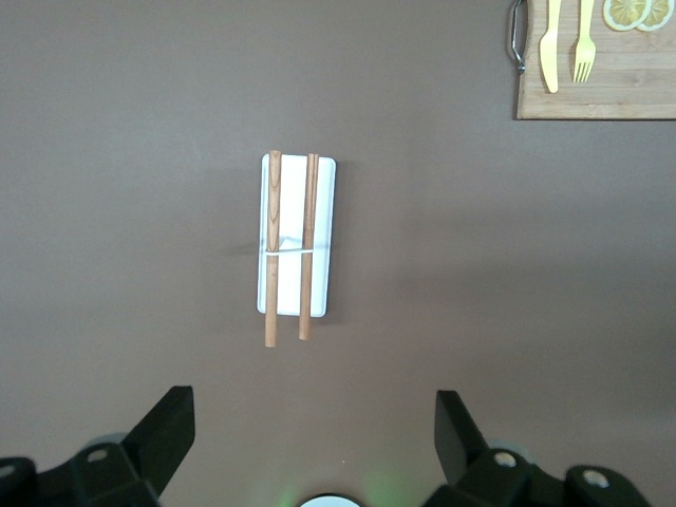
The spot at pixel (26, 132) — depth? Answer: 581mm
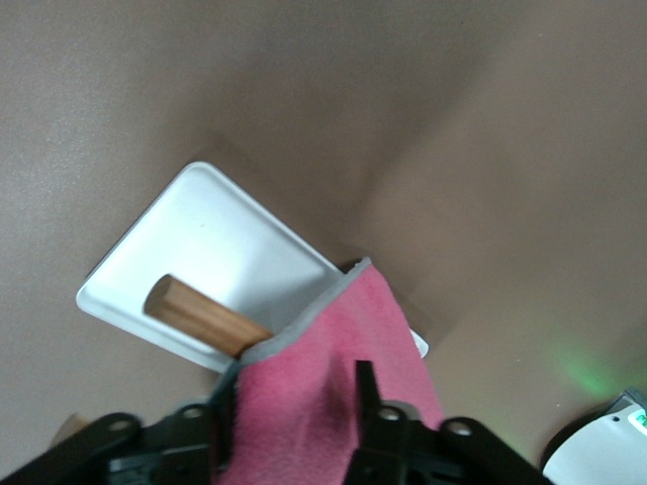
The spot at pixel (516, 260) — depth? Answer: 322mm
